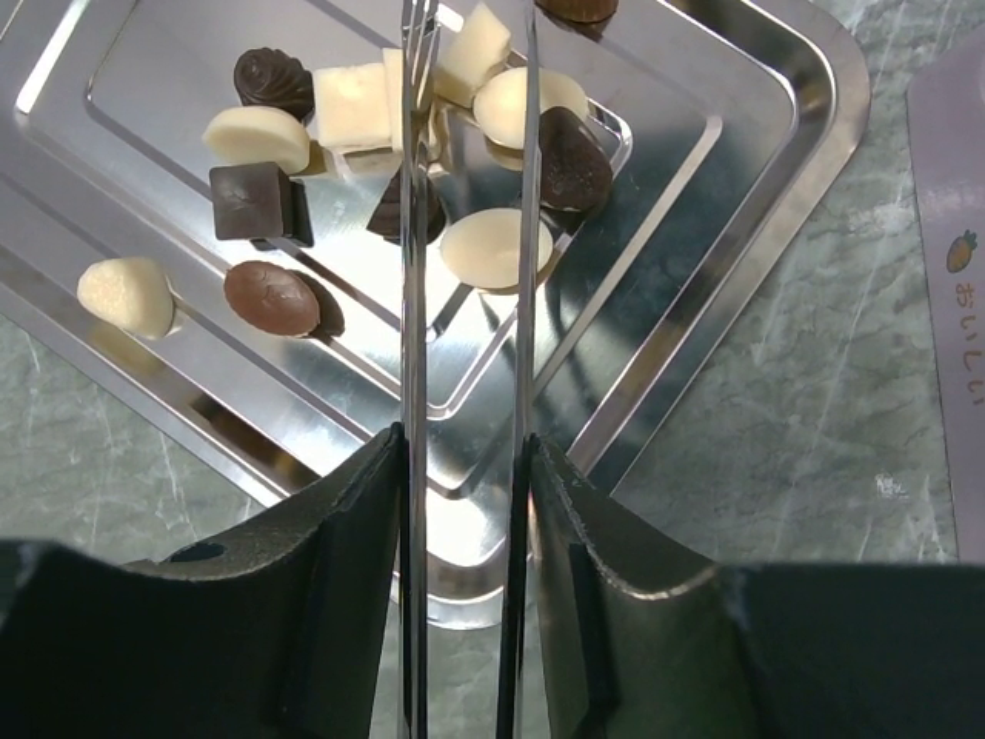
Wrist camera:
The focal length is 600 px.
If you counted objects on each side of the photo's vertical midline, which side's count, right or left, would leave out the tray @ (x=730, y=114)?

Left.

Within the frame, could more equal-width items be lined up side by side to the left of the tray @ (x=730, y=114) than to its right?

Yes.

